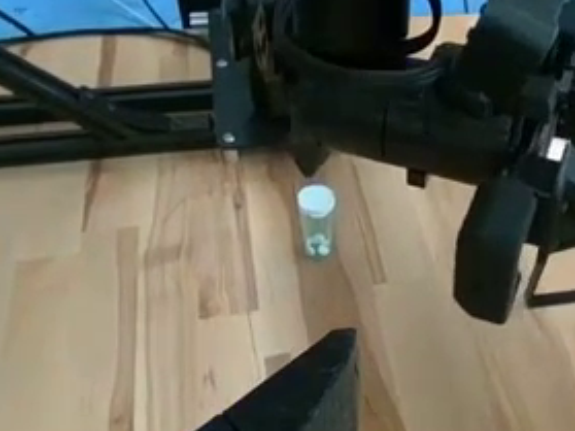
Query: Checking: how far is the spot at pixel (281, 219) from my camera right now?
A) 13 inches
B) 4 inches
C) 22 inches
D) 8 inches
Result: C) 22 inches
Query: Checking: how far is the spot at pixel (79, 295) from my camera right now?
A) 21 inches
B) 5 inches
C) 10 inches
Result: A) 21 inches
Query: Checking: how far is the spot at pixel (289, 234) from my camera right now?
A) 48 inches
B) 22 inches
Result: B) 22 inches
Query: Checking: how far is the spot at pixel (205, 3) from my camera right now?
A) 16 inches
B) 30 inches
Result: B) 30 inches
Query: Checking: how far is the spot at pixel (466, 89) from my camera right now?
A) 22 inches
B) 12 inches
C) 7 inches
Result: B) 12 inches
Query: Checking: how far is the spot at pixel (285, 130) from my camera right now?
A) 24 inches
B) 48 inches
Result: A) 24 inches
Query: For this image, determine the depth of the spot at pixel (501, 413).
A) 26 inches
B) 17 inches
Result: B) 17 inches
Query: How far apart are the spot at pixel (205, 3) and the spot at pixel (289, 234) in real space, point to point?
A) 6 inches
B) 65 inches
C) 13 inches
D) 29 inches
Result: C) 13 inches
